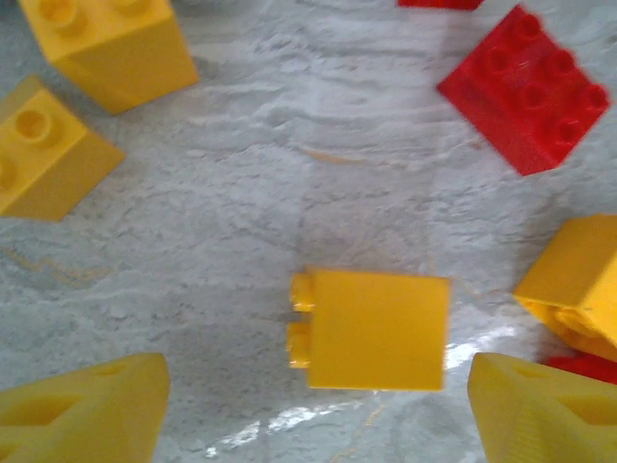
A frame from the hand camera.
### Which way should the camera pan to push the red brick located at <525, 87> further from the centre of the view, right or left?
left

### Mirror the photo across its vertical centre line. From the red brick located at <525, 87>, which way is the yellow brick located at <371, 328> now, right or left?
right

